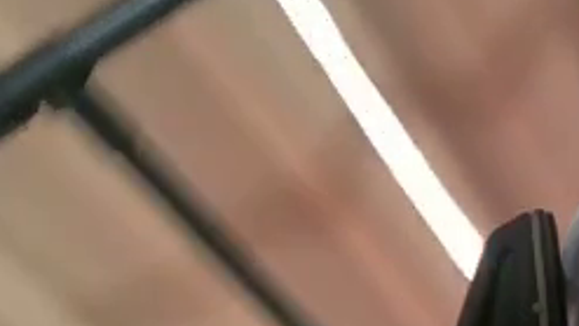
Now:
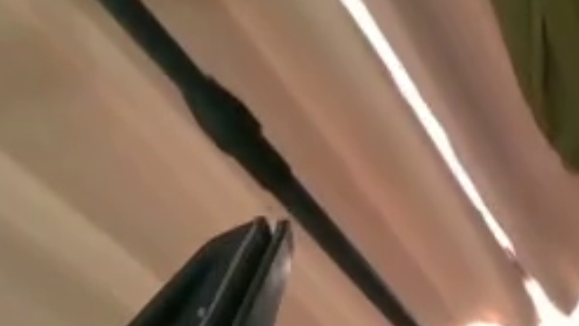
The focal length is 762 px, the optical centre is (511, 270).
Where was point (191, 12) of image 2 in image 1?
[314, 262]
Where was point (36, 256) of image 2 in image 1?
out of view
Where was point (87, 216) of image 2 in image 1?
out of view
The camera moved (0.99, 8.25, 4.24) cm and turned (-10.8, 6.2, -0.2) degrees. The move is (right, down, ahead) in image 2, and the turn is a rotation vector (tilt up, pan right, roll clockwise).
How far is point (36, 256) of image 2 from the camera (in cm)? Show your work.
Same point in image 1: out of view, so can't triangulate
Estimated depth ≈ 81.1 cm
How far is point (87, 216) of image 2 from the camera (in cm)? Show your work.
Same point in image 1: out of view, so can't triangulate
Estimated depth ≈ 79.8 cm
